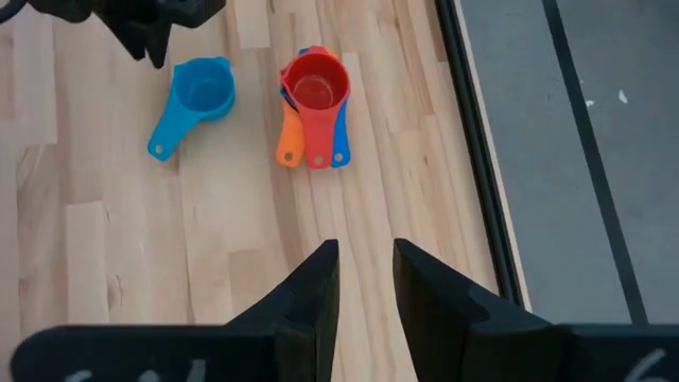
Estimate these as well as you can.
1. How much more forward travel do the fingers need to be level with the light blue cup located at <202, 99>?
34.9cm
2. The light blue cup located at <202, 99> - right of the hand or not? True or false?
false
